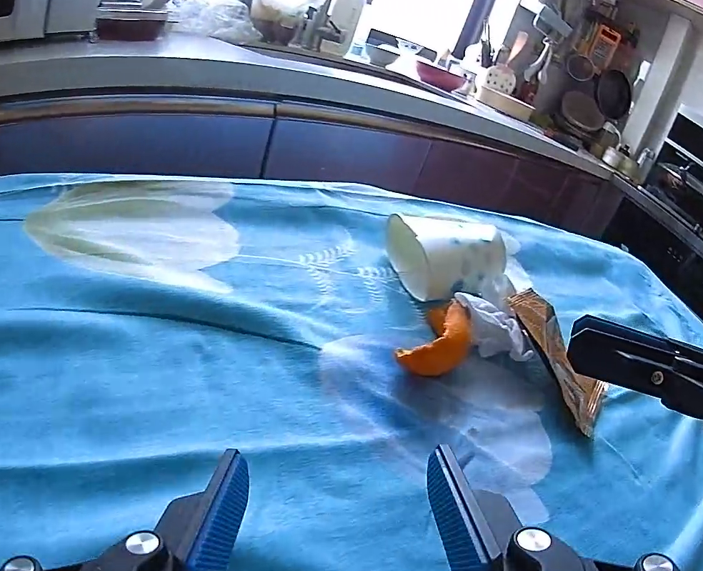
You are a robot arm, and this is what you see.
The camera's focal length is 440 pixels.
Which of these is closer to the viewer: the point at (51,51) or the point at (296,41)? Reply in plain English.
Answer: The point at (51,51) sits closer.
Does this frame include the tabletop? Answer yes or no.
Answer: Yes
